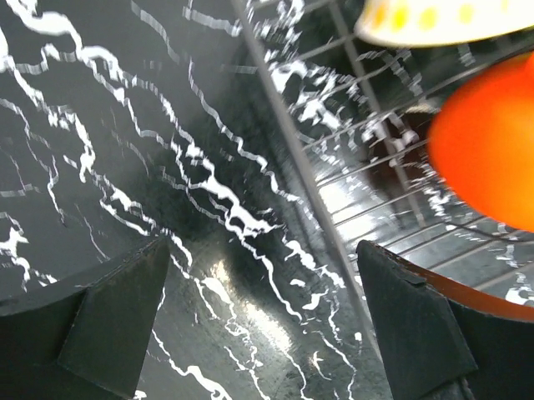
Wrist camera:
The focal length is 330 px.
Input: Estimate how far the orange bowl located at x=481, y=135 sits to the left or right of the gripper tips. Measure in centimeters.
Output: 11.1 centimeters to the right.
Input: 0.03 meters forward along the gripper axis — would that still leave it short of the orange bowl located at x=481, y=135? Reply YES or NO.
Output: YES.
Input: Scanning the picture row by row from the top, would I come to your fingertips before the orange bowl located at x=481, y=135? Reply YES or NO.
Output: NO.
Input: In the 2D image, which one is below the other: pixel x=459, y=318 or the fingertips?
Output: Pixel x=459, y=318.
